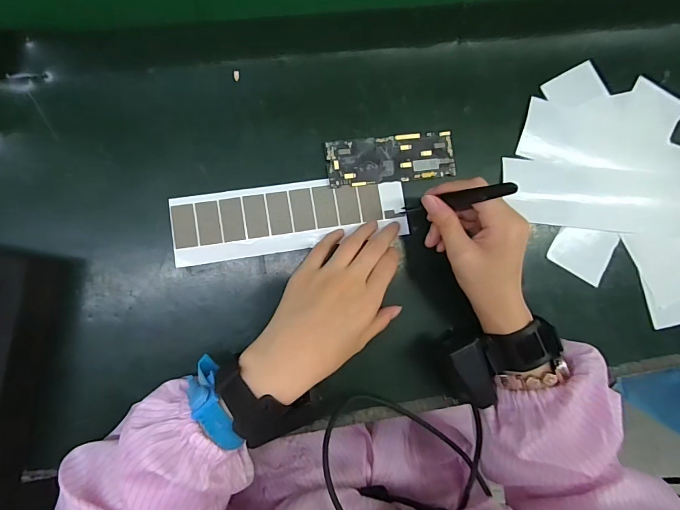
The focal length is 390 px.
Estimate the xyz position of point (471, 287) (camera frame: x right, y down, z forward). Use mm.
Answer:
(106, 26, 332)

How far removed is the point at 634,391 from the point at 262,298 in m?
0.771

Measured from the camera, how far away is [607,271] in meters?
0.411

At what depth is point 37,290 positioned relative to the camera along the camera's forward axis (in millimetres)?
294

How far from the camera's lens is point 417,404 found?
0.375 m

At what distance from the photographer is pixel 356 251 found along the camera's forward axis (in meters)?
0.336

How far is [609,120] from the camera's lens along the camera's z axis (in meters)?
0.427

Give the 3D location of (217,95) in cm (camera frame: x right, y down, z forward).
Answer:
(-11.7, -15.1, 36.2)

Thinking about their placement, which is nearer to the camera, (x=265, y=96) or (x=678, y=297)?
(x=265, y=96)

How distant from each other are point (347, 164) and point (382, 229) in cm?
7.1

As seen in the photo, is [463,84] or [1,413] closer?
[1,413]

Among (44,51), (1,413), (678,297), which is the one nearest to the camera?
(1,413)

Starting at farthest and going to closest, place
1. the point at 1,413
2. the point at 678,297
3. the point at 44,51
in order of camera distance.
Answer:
1. the point at 678,297
2. the point at 44,51
3. the point at 1,413

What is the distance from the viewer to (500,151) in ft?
1.330

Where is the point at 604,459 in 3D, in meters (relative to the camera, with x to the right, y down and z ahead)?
(0.202, 0.158, 0.321)

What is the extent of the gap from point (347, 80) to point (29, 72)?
291 millimetres

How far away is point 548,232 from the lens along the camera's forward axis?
1.332 ft

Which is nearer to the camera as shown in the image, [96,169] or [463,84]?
[96,169]

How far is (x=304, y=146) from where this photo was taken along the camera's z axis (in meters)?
0.375

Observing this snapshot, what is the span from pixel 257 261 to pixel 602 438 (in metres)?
0.313

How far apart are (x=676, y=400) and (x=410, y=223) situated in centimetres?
61.8

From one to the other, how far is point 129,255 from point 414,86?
0.315m

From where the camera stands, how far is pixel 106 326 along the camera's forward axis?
332mm
